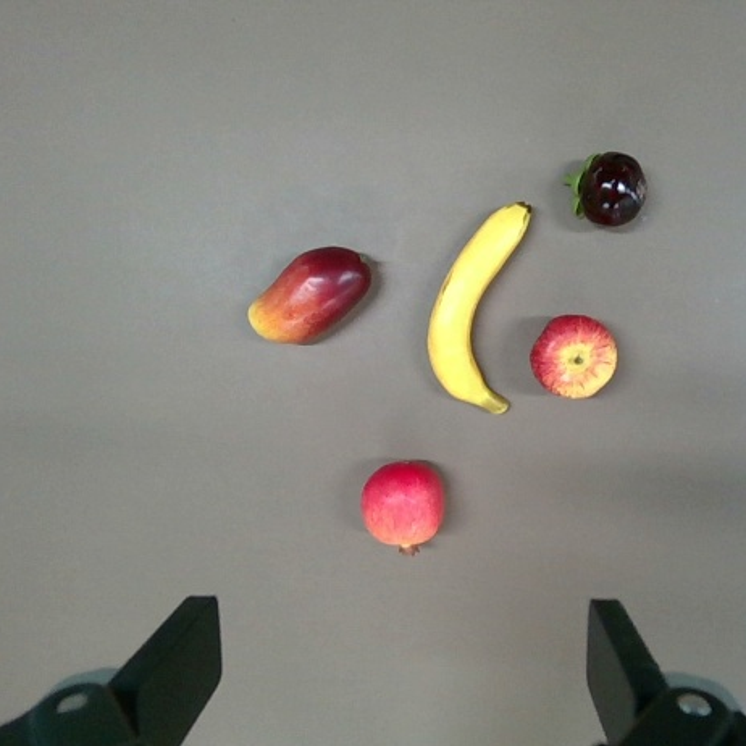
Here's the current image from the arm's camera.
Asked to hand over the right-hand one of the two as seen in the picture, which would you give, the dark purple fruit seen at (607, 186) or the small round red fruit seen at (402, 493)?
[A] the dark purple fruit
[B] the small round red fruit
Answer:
A
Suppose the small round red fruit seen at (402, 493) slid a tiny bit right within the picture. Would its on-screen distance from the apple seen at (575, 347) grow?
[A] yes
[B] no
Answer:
B
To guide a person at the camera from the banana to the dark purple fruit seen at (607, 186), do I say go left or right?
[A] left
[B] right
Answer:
B
